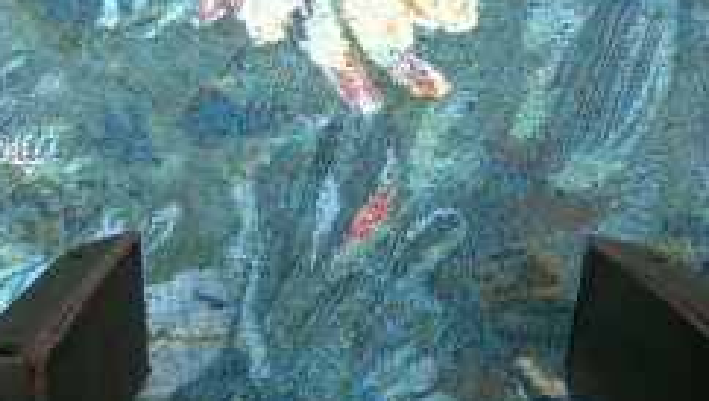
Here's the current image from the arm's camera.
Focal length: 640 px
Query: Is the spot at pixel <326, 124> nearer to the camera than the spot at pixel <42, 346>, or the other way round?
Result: the spot at pixel <42, 346>
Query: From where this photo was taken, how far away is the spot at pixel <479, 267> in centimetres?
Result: approximately 10.6cm
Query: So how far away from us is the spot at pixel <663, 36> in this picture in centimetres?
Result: approximately 12.1cm
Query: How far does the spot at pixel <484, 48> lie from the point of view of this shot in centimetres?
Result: approximately 12.6cm
